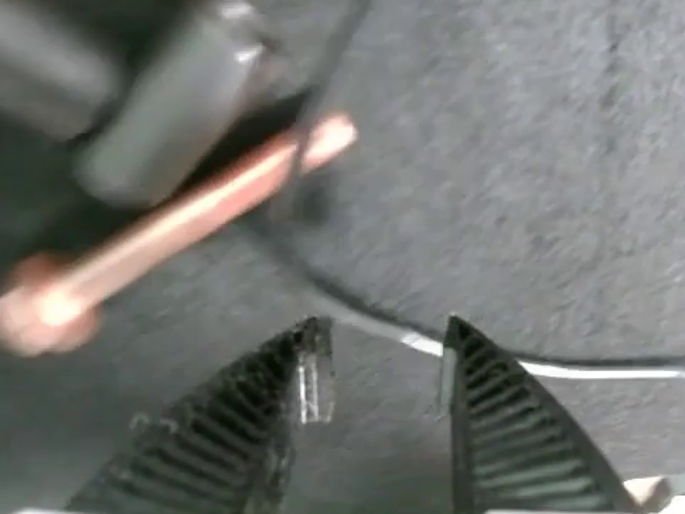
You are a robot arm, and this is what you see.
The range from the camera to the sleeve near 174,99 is 11.3 cm.
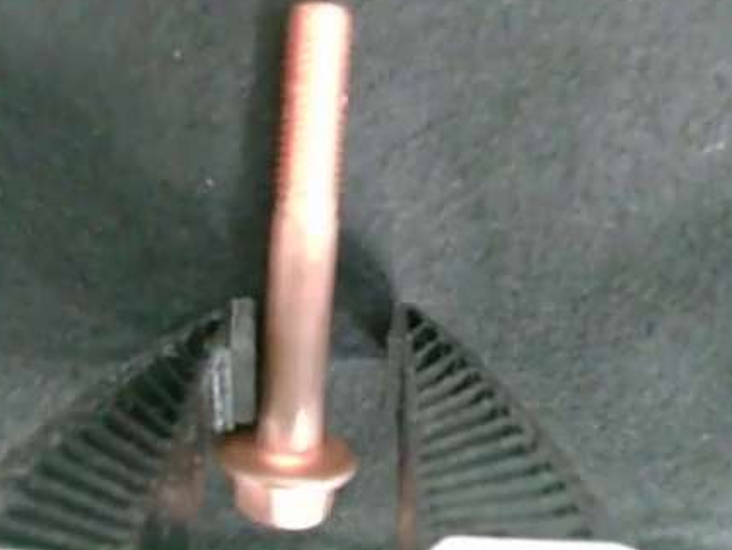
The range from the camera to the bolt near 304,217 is 11.5 cm.
